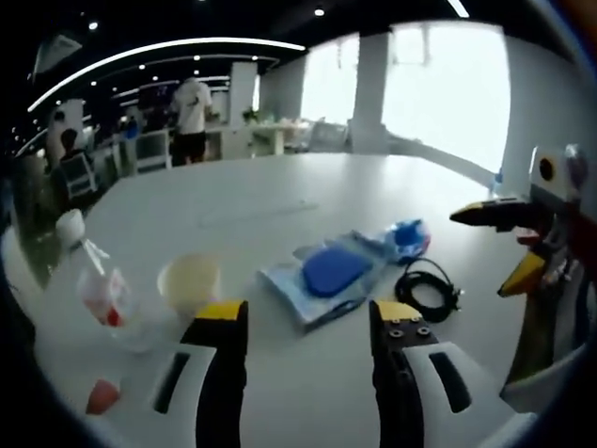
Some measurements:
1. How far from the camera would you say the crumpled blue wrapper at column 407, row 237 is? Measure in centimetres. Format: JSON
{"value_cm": 37.4}
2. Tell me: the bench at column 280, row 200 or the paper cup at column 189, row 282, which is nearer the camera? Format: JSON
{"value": "paper cup"}
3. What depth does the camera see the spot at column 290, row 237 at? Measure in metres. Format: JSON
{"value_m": 0.389}
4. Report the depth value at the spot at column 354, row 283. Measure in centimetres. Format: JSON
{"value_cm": 28.5}
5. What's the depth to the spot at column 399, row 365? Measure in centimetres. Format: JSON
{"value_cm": 4.9}
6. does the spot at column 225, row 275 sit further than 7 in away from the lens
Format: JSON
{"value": true}
